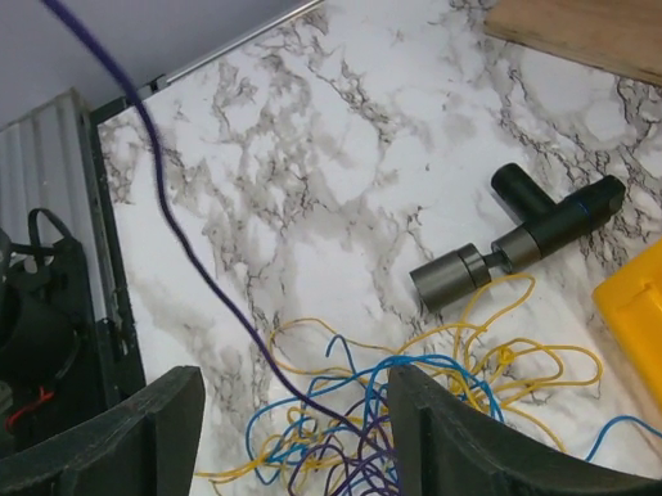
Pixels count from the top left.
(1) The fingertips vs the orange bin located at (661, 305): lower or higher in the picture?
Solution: lower
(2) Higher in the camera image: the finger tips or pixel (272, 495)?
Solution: the finger tips
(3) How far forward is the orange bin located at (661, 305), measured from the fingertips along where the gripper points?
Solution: 6.7 cm
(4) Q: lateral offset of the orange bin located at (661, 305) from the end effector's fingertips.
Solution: right by 16.6 cm
